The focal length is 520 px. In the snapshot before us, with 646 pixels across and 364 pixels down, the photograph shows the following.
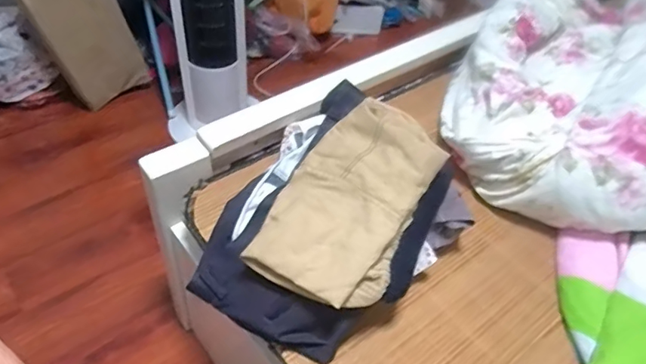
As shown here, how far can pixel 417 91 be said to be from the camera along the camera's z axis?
104.2 cm

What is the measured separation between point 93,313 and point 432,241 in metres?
0.776

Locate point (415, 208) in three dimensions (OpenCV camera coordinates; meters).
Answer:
(0.114, 0.032, 0.639)

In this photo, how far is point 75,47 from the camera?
140.4 cm

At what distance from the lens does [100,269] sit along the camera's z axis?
3.857 feet

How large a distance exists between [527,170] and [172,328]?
76.8 centimetres

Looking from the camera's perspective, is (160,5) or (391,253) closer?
(391,253)

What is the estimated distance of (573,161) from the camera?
28.92 inches

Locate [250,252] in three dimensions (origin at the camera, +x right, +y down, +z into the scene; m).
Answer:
(-0.086, 0.083, 0.610)

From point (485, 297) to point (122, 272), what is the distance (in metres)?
0.818

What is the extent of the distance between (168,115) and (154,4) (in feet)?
1.029

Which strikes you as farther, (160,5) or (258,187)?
(160,5)

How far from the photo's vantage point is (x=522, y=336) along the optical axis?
0.693m

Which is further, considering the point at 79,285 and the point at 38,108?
the point at 38,108

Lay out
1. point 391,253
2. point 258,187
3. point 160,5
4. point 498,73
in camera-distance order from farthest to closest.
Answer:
1. point 160,5
2. point 498,73
3. point 258,187
4. point 391,253

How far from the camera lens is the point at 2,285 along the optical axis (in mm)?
1124

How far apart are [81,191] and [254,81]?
0.668 m

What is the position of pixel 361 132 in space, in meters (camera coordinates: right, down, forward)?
(0.050, -0.065, 0.678)

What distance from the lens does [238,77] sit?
4.470ft

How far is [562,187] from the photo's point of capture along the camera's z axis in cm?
74.2

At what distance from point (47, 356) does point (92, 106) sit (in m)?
0.773

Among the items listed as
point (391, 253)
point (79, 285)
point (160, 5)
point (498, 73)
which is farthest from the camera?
point (160, 5)

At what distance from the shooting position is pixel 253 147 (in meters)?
0.854
